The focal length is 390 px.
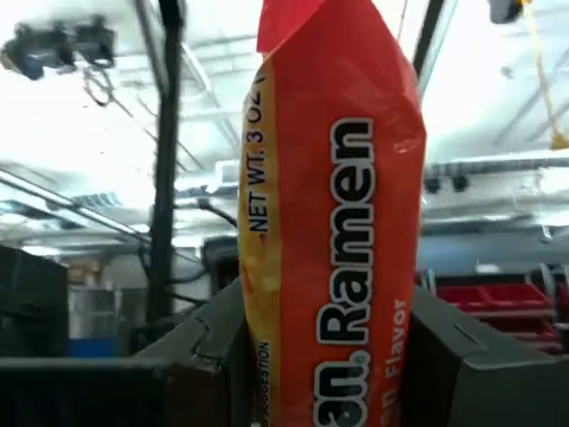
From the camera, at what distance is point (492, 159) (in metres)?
4.00

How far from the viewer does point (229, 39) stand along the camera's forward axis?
105.34 inches

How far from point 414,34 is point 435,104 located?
2.04 m

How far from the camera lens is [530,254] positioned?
4744mm

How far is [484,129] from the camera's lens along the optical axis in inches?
149.80

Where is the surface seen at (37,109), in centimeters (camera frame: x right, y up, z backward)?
(-202.5, 84.9, -305.1)

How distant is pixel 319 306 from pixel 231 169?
4150 mm

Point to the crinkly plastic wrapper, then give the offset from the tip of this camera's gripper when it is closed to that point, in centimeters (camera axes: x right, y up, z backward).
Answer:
[330,225], offset (0.1, 1.7, 4.1)

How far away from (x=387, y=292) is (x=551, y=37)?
3.51 m

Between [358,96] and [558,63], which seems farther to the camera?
[558,63]

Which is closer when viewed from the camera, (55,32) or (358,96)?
(358,96)

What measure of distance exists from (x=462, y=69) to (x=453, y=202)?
2218mm

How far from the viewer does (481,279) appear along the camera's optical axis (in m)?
4.37

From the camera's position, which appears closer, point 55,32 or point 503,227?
point 55,32

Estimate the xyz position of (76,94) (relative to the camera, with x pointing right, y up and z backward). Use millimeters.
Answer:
(-1630, 932, -2934)

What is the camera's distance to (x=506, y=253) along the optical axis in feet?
15.82

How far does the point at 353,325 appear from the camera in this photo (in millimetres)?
71

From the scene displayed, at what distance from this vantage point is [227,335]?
0.07 meters
